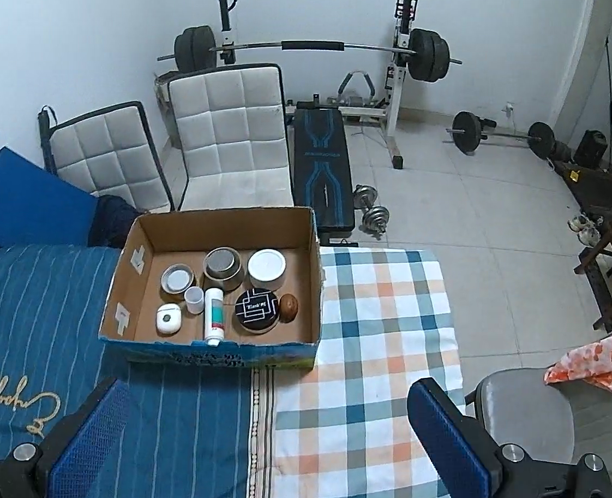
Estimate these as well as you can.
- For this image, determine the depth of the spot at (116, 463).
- 40.5 cm
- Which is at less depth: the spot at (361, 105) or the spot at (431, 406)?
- the spot at (431, 406)
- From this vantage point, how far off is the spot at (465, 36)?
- 176.9 cm
